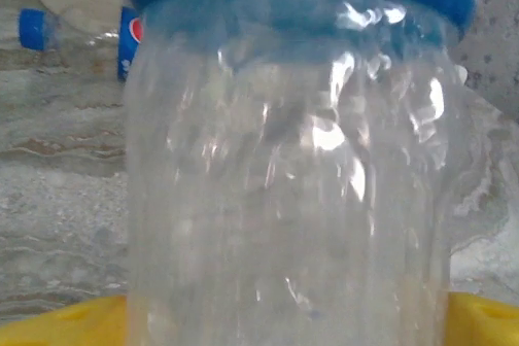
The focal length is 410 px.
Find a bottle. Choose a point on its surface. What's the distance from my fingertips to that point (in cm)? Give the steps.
Where the fingertips would meet: pixel (281, 317), depth ≈ 9.3 cm
Bottle: pixel (89, 46), depth ≈ 34.5 cm
Forward = object depth − fingertip depth = 34.5 − 9.3 = 25.2 cm
Right of the fingertips ≈ -16.2 cm
Down from the fingertips ≈ -13.7 cm
Straight-line distance = √(forward² + right² + down²) = √(25.2² + (-16.2)² + (-13.7)²) = 32.9 cm
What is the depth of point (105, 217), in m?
0.276
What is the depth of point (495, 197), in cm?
43.1
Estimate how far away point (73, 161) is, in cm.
29.3
